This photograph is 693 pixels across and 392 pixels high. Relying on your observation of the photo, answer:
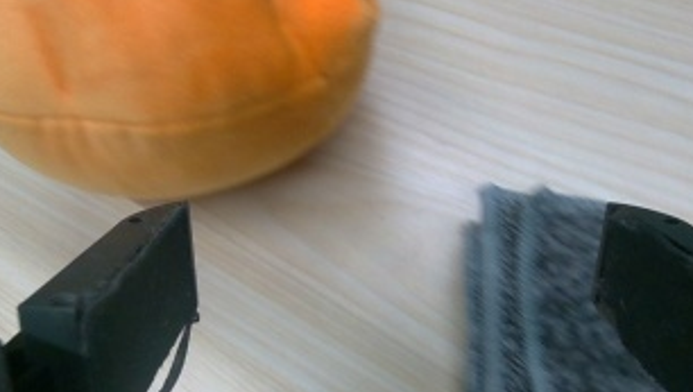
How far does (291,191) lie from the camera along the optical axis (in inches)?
8.03

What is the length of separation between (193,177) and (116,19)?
0.05 m

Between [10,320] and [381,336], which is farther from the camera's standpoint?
[10,320]

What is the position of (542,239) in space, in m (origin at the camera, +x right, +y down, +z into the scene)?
(0.061, 0.013, 0.153)

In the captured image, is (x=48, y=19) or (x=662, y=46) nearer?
(x=48, y=19)

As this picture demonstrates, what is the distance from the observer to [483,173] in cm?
19.6

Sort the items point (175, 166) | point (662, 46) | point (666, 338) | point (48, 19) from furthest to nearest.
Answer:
point (662, 46)
point (175, 166)
point (48, 19)
point (666, 338)

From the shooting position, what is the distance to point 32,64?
136 millimetres

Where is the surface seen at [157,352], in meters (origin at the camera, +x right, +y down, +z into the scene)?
(-0.031, 0.026, 0.081)

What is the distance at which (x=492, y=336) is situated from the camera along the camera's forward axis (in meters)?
0.15

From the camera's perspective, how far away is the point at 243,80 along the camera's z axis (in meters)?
0.14

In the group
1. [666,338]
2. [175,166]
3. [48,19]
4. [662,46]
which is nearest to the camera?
[666,338]

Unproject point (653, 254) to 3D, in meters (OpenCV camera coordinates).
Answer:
(0.050, 0.010, 0.079)

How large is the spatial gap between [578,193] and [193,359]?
15.6 cm

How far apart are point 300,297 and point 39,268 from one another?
0.11 m

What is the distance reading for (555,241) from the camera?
152mm

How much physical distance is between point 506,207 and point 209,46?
4.12 inches

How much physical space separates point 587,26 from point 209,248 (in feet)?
0.63

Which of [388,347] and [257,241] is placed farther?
[257,241]

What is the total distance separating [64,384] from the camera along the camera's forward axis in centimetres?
6.2

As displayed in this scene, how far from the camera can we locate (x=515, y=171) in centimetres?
19.5

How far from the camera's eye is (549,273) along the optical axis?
0.15 m
